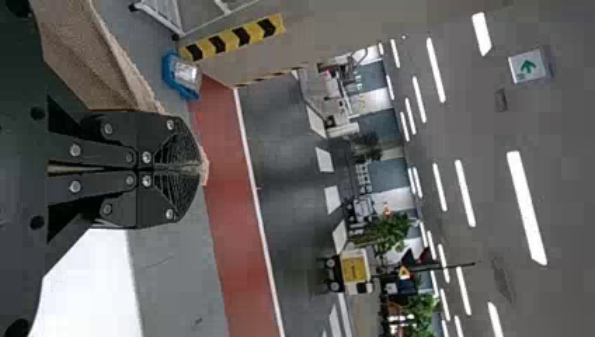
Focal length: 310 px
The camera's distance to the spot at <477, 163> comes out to 4.7m.
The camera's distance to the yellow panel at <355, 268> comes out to 4.9m.
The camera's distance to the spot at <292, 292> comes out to 3.5m.
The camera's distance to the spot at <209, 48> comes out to 2.1m.
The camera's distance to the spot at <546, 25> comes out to 2.4m.
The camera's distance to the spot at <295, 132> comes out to 5.2m.
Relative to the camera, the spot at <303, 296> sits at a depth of 3.8m.
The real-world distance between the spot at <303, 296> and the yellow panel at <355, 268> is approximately 1.4m.
